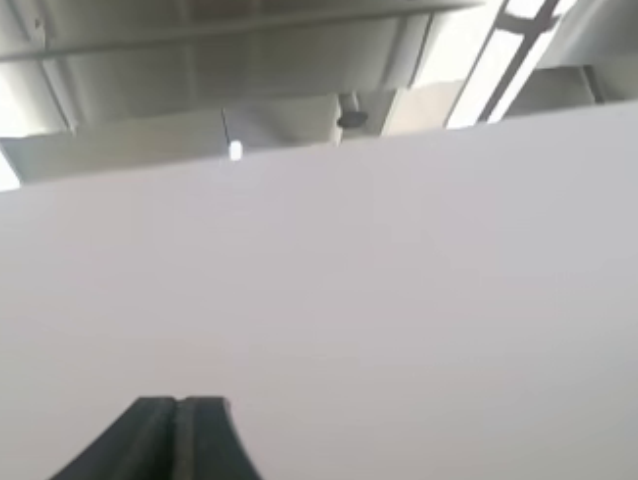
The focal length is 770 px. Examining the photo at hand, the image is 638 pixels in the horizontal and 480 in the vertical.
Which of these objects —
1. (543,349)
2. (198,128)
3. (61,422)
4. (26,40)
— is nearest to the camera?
(61,422)

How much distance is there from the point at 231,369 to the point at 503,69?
232.0 centimetres

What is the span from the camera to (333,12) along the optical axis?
248.9 centimetres

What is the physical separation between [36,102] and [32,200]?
2242 mm

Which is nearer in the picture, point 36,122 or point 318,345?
point 318,345

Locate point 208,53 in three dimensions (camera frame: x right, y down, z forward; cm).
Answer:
(-38.0, -63.6, 257.9)

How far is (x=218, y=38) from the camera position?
2.512m

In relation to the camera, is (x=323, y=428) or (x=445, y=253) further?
(x=445, y=253)

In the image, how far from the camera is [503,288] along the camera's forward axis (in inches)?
25.75

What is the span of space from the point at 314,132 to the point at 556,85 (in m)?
1.609

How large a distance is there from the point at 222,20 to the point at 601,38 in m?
1.475

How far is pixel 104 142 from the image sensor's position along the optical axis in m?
3.438

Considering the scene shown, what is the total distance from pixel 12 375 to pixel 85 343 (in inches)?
2.38

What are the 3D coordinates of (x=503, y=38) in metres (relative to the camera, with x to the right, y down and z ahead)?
(0.602, -0.662, 2.541)

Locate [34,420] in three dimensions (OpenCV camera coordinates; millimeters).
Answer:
(-220, 139, 572)

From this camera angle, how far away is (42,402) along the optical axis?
577mm

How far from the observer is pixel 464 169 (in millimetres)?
692

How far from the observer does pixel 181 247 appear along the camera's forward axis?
25.08 inches

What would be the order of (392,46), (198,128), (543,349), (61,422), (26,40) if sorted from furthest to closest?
(198,128), (392,46), (26,40), (543,349), (61,422)

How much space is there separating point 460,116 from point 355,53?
544 millimetres

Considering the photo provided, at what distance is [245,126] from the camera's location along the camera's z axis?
12.901ft

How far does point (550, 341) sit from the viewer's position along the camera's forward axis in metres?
0.642

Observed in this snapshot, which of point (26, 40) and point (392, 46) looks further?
point (392, 46)
